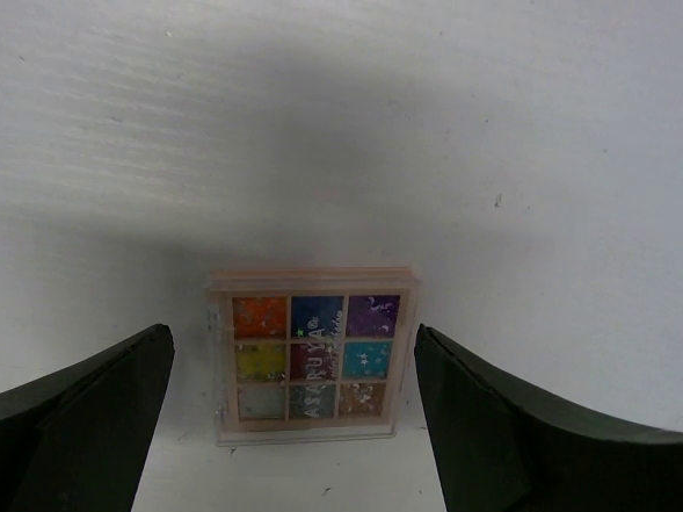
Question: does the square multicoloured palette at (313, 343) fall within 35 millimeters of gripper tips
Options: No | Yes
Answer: Yes

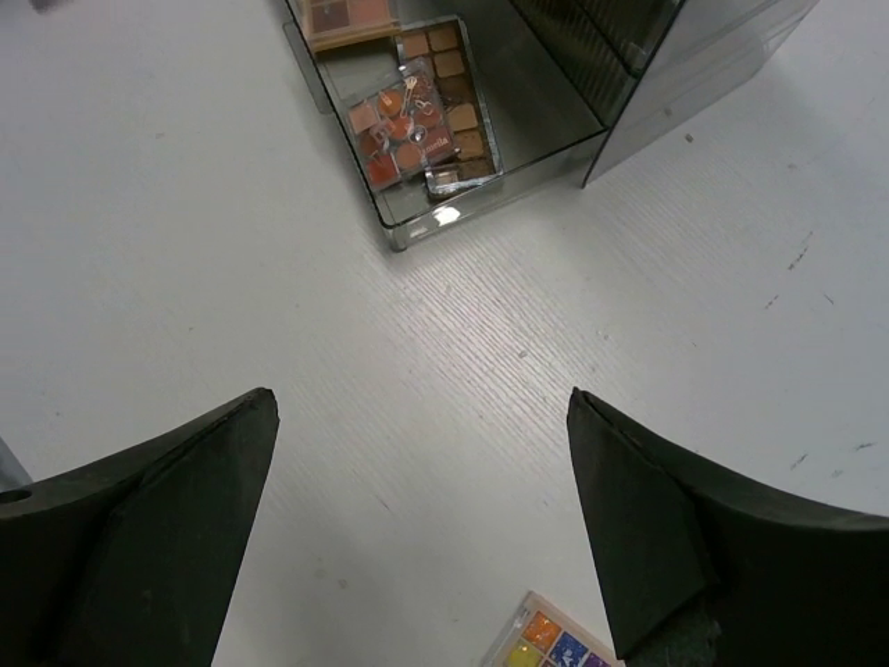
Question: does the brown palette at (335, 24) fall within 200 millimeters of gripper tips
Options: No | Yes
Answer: No

